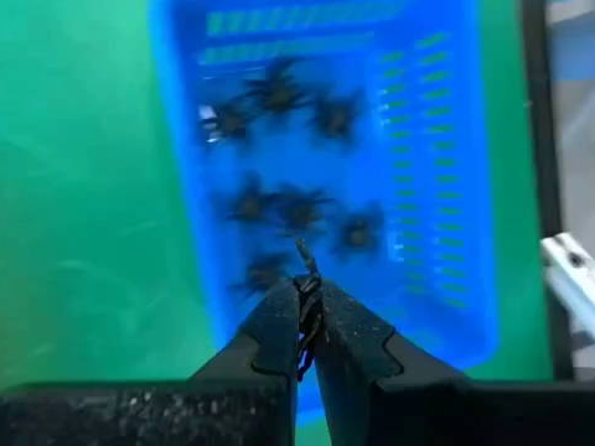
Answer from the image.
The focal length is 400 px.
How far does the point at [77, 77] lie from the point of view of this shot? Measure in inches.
6.2in
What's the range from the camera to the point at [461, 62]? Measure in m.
0.149m
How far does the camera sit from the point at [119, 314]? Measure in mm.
176mm
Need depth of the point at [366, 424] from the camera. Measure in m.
0.062m
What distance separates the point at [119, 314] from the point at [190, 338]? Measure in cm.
3.5cm
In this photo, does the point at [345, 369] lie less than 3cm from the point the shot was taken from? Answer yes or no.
No
